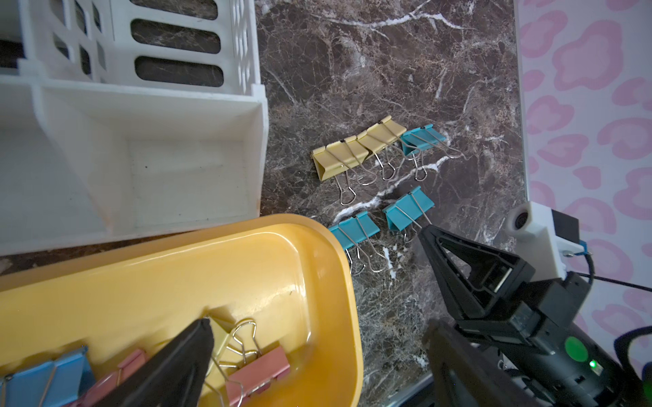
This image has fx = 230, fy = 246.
Question: how far ahead along the gripper direction is the yellow storage box @ [339, 281]
No need to be exact.
Answer: 6 centimetres

Question: Should the end effector go left or right so it's aligned with the teal clip @ [408, 208]?
Answer: right

Question: the depth at the teal clip @ [408, 208]? No need to be exact.
Answer: 26 centimetres

Question: hmm, the yellow storage box @ [339, 281]... left of my hand or right?
Answer: right

